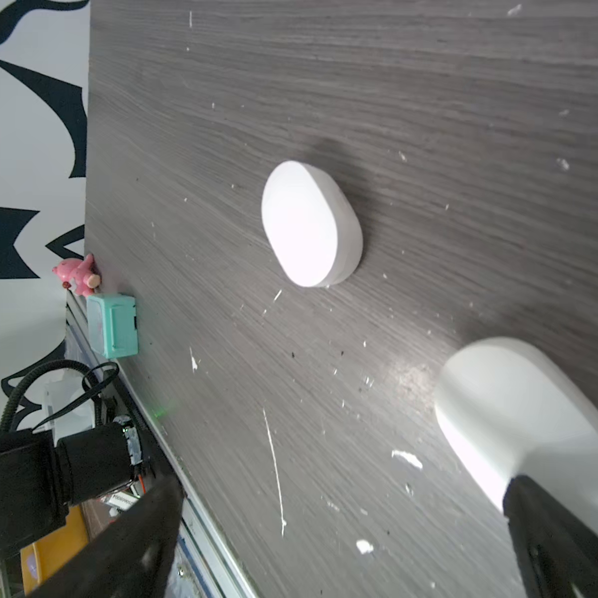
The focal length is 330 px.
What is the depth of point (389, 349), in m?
0.159
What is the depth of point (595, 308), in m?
0.107
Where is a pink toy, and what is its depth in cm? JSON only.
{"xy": [75, 271], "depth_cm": 42.5}
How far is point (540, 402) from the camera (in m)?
0.099
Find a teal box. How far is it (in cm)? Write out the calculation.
Location: (114, 324)
Edges: (110, 294), (114, 359)
Size in the image = √((114 - 110)² + (359 - 294)²) = 65 px
Real size ≈ 6.4 cm
Distance = focal length × real size / size in the image = 330 × 6.4 / 65 = 32.5 cm
